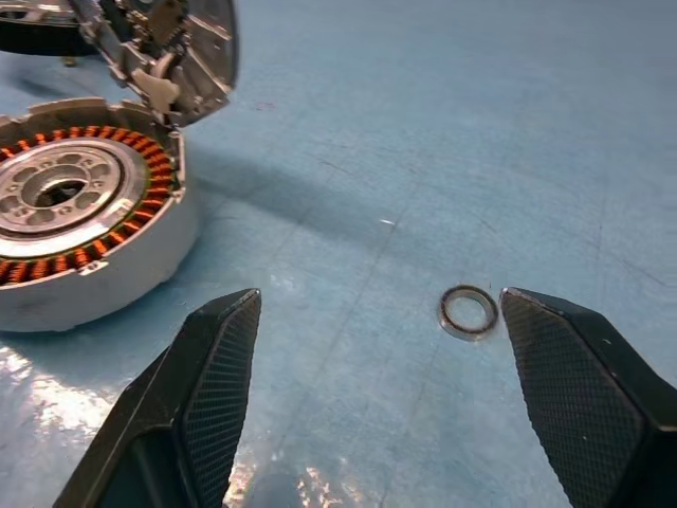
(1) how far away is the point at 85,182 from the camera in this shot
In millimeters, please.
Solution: Somewhere near 149 mm.
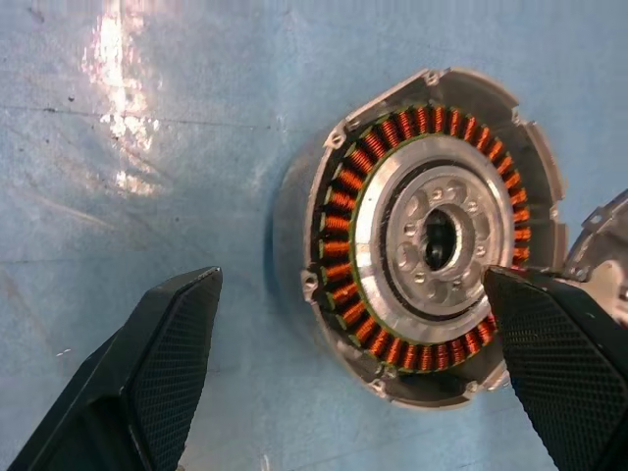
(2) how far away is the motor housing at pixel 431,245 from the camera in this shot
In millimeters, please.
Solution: Somewhere near 126 mm.
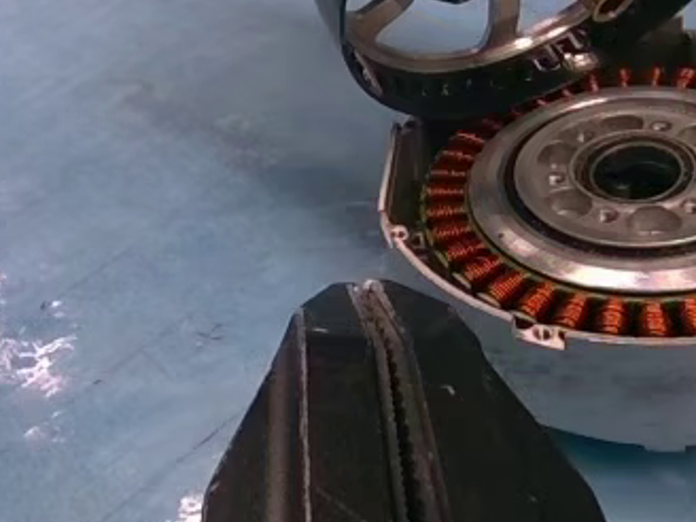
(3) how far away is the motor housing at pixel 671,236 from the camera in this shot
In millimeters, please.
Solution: Somewhere near 143 mm.
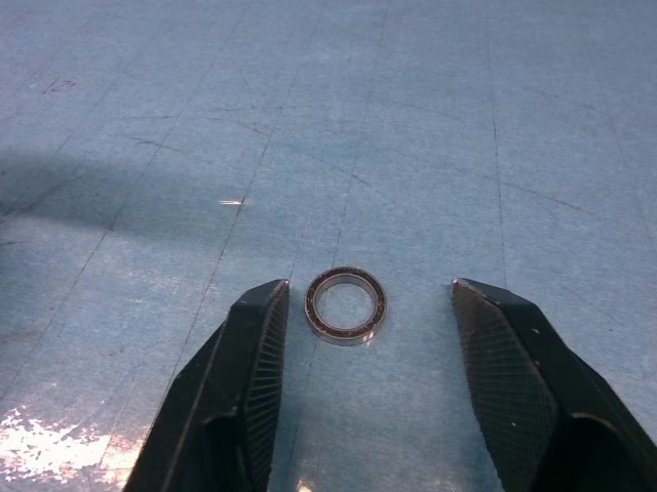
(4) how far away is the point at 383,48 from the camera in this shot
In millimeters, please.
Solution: Somewhere near 182 mm.
